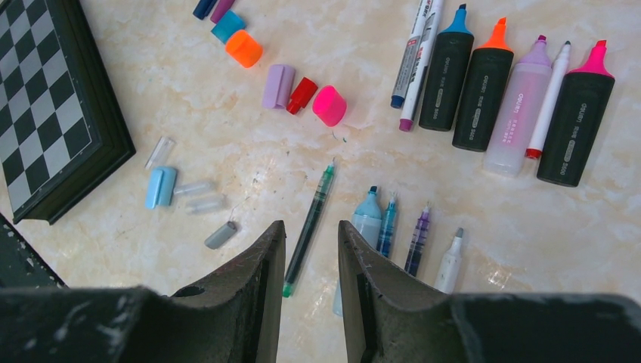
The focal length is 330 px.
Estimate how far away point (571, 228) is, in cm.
21.5
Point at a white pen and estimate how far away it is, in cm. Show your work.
Position in the image: (562, 62)
Opposite edges: (532, 158), (568, 41)
Apparent span = sqrt((568 - 532)^2 + (158 - 41)^2) = 122 px
Real span ≈ 8.7 cm
Distance = focal length * real span / apparent span = 330 * 8.7 / 122 = 23.5 cm
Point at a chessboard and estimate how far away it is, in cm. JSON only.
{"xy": [65, 140], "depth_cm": 35.9}
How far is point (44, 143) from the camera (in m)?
0.371
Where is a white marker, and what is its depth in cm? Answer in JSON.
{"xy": [423, 56], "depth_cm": 25.8}
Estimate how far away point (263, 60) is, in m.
0.325
